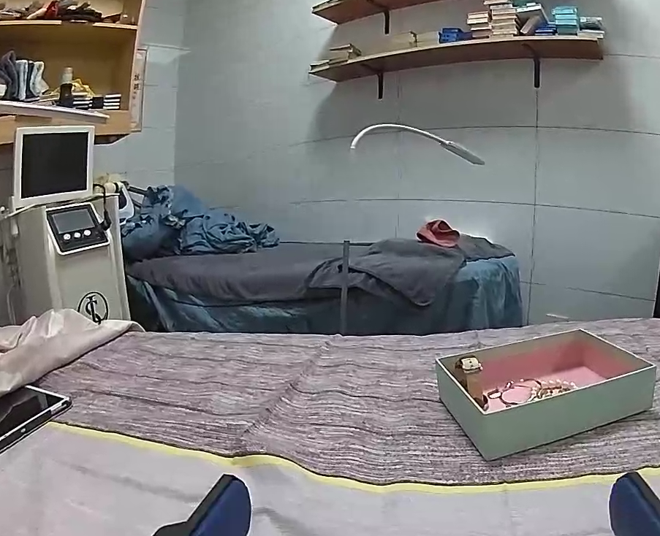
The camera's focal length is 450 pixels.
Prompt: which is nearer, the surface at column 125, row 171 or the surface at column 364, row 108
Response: the surface at column 364, row 108

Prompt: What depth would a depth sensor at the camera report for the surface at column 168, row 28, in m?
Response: 2.67 m

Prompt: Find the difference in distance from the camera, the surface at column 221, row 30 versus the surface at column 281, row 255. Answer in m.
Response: 0.82 m

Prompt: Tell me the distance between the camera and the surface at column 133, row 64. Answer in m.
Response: 1.66 m

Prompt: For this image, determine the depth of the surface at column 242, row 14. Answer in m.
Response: 2.38 m

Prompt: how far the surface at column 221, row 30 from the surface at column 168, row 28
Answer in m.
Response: 0.51 m

